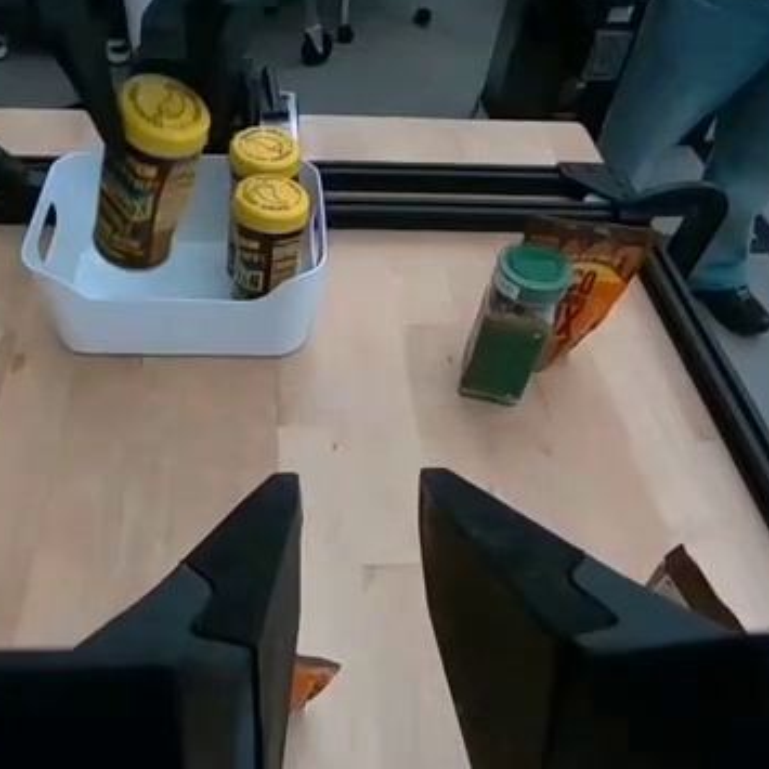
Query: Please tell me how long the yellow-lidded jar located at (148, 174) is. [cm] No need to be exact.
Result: 11 cm
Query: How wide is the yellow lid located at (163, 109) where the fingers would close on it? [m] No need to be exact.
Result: 0.04 m
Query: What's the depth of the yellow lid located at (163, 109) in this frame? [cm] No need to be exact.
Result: 35 cm
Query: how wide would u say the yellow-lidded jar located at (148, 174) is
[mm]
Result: 47 mm
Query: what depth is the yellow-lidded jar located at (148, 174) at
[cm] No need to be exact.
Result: 37 cm
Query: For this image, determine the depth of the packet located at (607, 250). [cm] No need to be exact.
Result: 44 cm
